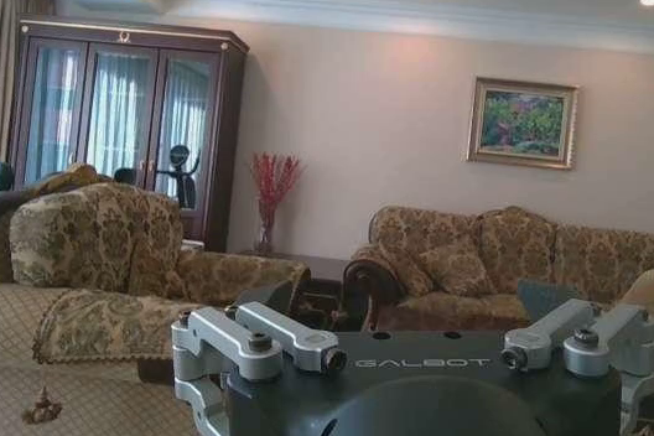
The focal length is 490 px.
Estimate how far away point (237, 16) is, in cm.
386.3
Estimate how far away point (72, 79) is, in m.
3.504
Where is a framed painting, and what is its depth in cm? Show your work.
Position in the image: (524, 122)
Opposite edges: (471, 118), (575, 128)
Size in pixels = √((575 - 471)² + (128 - 118)²) = 104 px
Physical size ≈ 79.8 cm
Depth = focal length · physical size / size in pixels = 490 · 79.8 / 104 = 376.0 cm
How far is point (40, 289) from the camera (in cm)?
148.3
